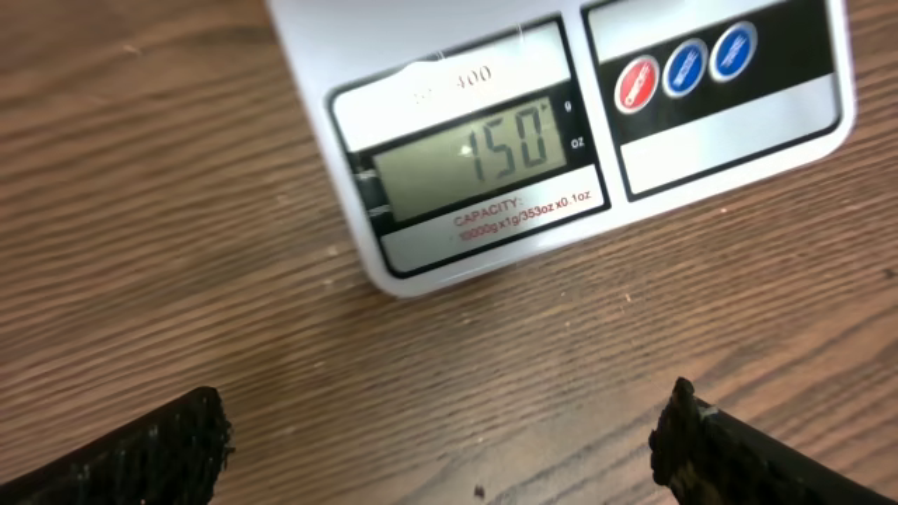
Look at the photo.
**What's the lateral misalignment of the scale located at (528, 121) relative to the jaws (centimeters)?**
I'd say 2.2 centimetres to the right.

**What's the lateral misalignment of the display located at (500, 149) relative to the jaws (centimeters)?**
I'd say 1.5 centimetres to the right.

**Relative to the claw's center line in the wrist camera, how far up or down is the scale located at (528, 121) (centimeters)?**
Approximately 4.9 centimetres up.

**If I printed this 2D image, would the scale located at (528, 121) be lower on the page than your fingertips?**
No.

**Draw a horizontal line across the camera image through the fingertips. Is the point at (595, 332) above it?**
Yes.

